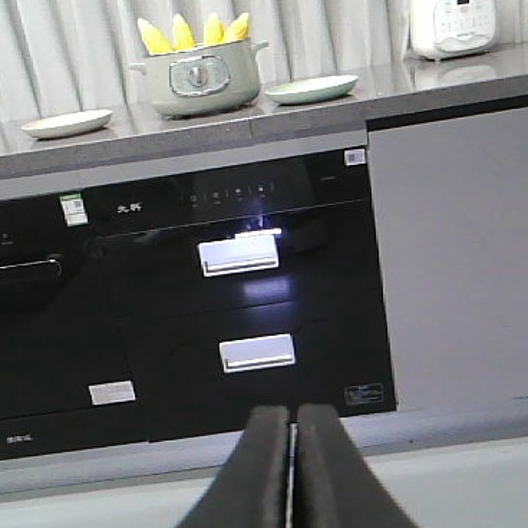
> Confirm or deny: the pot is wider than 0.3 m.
No.
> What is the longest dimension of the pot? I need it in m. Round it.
0.2 m.
